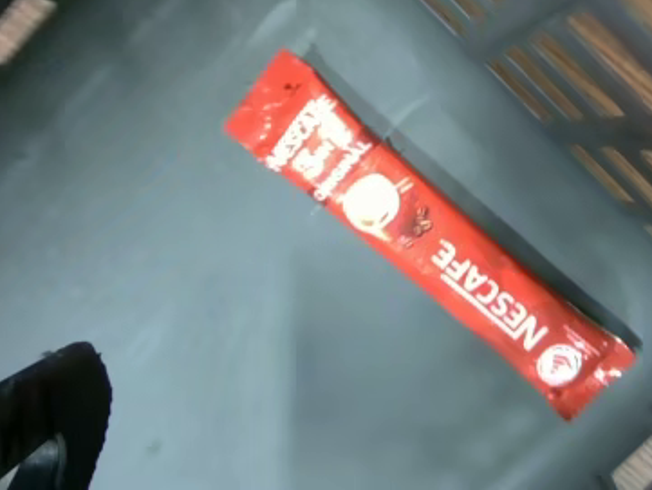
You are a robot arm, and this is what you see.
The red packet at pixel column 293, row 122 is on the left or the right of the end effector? It's left for the red packet at pixel column 293, row 122.
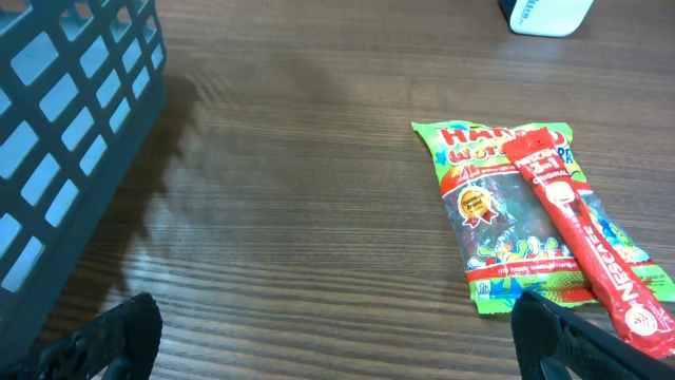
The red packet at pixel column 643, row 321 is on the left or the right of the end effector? It's right for the red packet at pixel column 643, row 321.
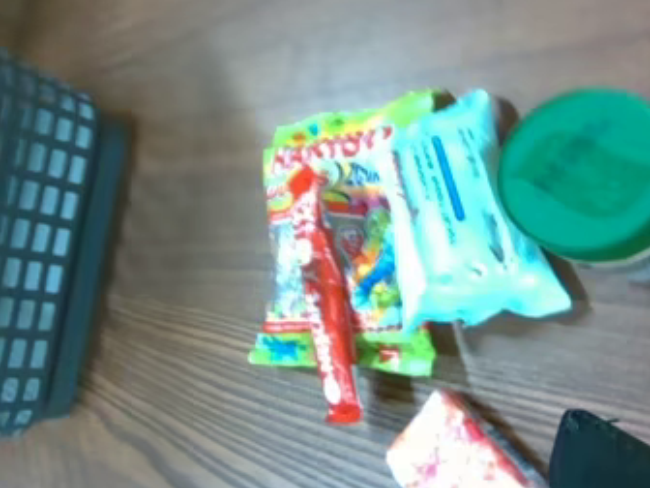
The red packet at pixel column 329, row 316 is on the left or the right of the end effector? It's right for the red packet at pixel column 329, row 316.
